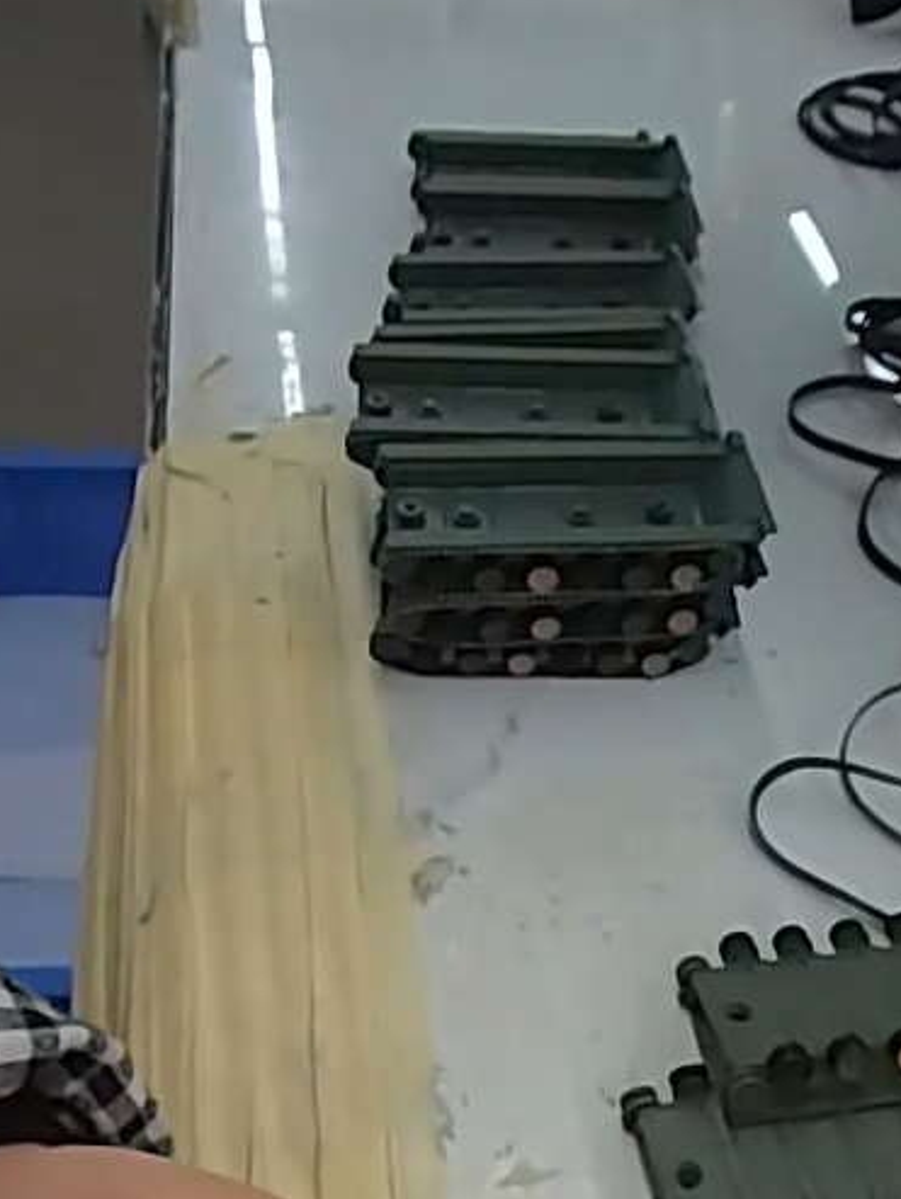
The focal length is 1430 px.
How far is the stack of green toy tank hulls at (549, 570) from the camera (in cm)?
38.8
